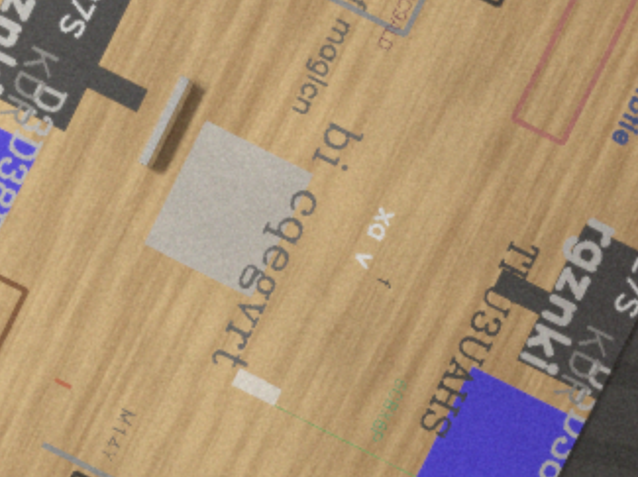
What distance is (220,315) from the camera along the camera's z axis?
30.0cm

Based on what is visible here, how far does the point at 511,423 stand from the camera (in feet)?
0.97

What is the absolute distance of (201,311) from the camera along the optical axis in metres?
0.30

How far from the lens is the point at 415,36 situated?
1.003 feet

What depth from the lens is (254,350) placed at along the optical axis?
29.9 cm

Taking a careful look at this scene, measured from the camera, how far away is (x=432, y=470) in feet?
0.97

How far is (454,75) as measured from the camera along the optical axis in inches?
11.99

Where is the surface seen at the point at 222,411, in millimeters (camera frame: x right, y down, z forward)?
(-30, 55, 298)

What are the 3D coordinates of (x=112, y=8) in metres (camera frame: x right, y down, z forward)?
(-0.065, -0.072, 0.308)

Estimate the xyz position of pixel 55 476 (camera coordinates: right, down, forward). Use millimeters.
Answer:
(-83, 75, 297)

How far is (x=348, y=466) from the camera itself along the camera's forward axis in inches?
11.65

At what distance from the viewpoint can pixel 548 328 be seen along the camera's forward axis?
298mm
